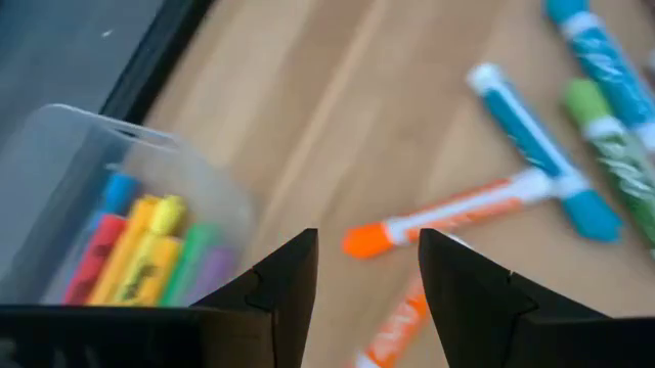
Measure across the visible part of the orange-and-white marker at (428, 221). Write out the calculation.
Actual span ≈ 12.3 cm
Edges: (344, 250), (550, 180)
Apparent span = √((550 - 344)² + (250 - 180)²) = 218 px
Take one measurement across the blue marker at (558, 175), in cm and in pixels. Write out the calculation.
Actual span ≈ 12.3 cm
Edges: (474, 69), (611, 241)
Apparent span = √((611 - 474)² + (241 - 69)²) = 220 px
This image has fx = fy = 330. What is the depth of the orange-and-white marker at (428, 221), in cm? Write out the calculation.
Depth = focal length × actual span / apparent span = 330 × 12.3 / 218 = 18.6 cm
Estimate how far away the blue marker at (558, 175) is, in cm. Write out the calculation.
Depth = focal length × actual span / apparent span = 330 × 12.3 / 220 = 18.5 cm
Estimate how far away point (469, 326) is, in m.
0.072
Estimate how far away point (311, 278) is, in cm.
9.1
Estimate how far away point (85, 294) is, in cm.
23.5
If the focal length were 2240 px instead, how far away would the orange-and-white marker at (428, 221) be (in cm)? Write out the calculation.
Depth = focal length × actual span / apparent span = 2240 × 12.3 / 218 = 126.4 cm
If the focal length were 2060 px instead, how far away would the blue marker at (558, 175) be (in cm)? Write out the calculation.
Depth = focal length × actual span / apparent span = 2060 × 12.3 / 220 = 115.2 cm
